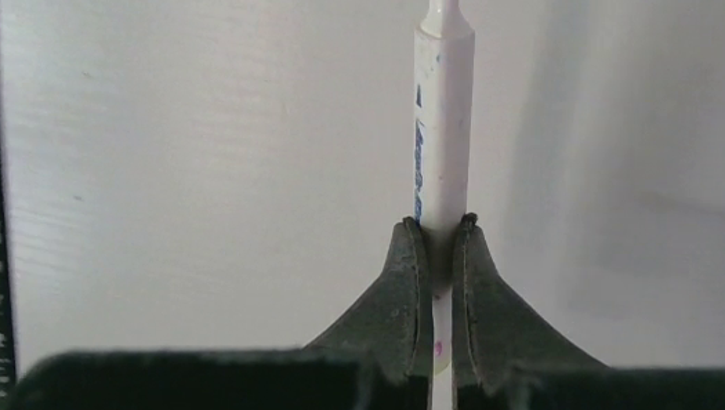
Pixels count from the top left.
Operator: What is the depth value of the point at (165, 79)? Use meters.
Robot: 0.205
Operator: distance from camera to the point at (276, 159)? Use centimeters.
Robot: 20.8
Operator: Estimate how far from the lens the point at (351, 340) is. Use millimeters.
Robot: 82
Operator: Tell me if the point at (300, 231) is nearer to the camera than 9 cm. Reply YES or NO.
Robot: NO
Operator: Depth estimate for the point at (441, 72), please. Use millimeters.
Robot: 120
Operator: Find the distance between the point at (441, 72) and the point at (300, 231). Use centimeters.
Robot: 10.9
